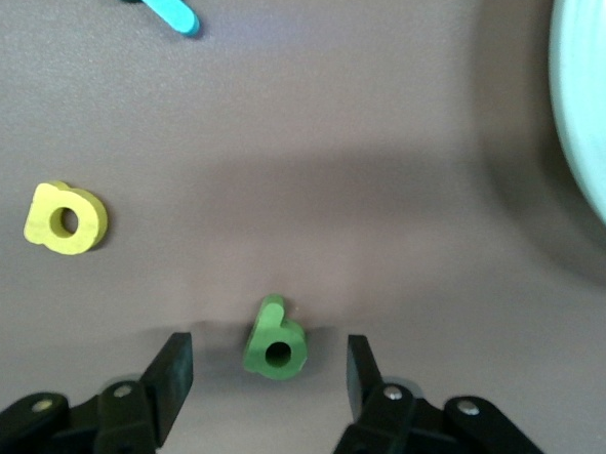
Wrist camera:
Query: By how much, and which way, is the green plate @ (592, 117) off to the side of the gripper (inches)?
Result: 4.5 right
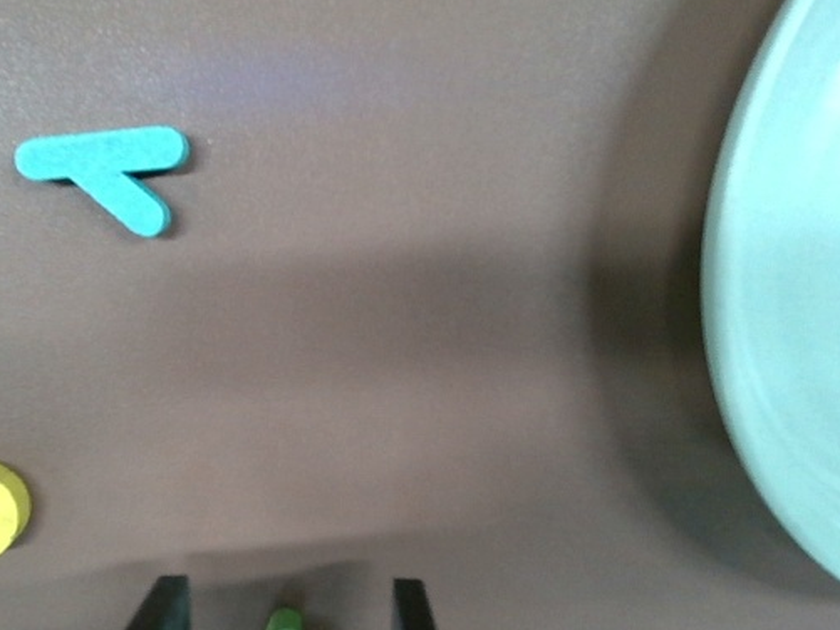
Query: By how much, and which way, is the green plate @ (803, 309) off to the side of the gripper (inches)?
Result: 4.9 right
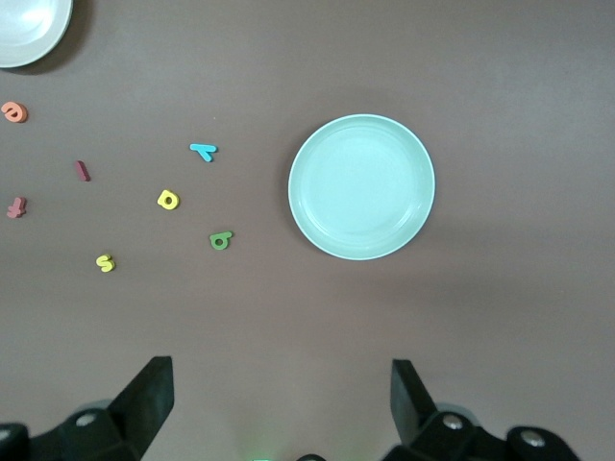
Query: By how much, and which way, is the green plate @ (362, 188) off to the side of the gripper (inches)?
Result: 3.5 right
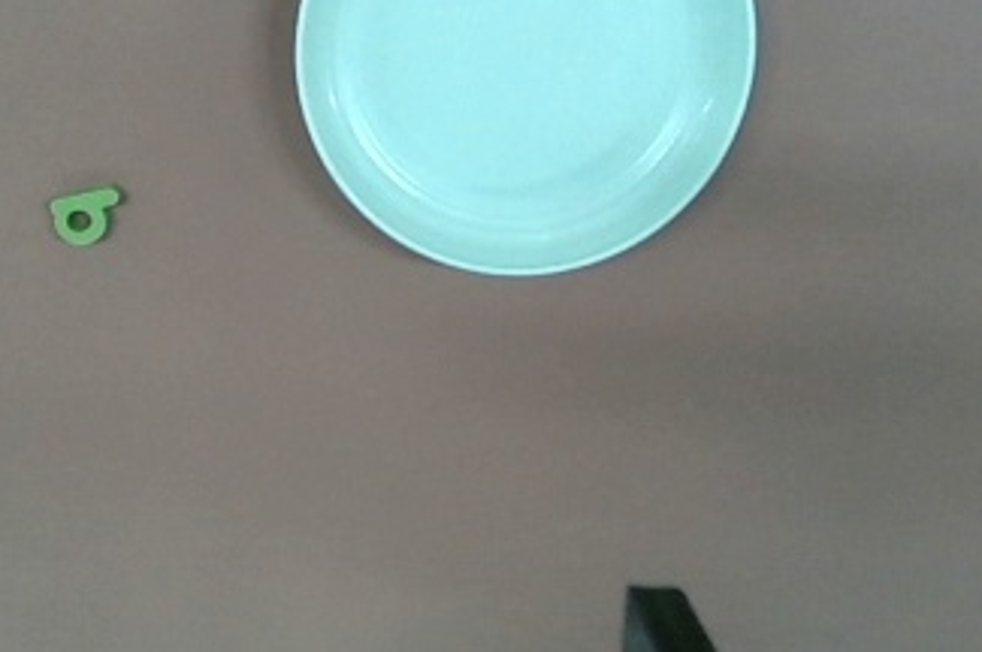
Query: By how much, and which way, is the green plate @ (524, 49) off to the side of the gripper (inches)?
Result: 3.3 right
